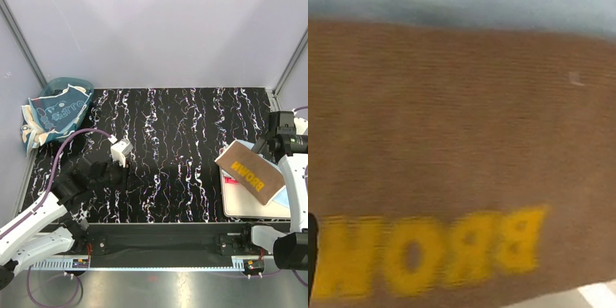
Query: Give the depth of the spot at (400, 45) relative to the camera. A rough figure will do. Answer in a sentence.
Result: From where the picture was taken, the spot at (400, 45) is about 23 centimeters away.
Query: Depth reading at the brown towel near (377, 147)? A rough figure will do. Answer in a sentence.
Result: The image puts the brown towel near (377, 147) at a depth of 24 centimeters.
Query: How far is the spot at (416, 17) from where the picture was taken? A rough figure will do. Answer in a sentence.
Result: The camera's distance to the spot at (416, 17) comes out to 24 centimeters.
Query: Kindly provide the distance between the brown towel near (377, 147) and the spot at (416, 17). A rough figure will do. Answer in a sentence.
Result: Going straight from the brown towel near (377, 147) to the spot at (416, 17) covers 5 centimeters.
Query: Say which is nearer to the lens: the spot at (557, 0) or the spot at (574, 281). Answer in a sentence.
Result: Between the spot at (557, 0) and the spot at (574, 281), the one that comes first in depth is the spot at (557, 0).
Query: How far into the scene is the spot at (470, 287), counting from the camera? A rough figure will do. Answer in a sentence.
Result: The estimated depth of the spot at (470, 287) from the camera is 27 centimeters.
Query: depth from camera for the spot at (438, 6)
A rough figure will do. Answer in a sentence.
Result: The camera's distance to the spot at (438, 6) comes out to 24 centimeters.
Query: Give me the range from the camera to the spot at (577, 87). A rough figure will do. Answer in a sentence.
Result: The distance from the camera to the spot at (577, 87) is 24 centimeters.
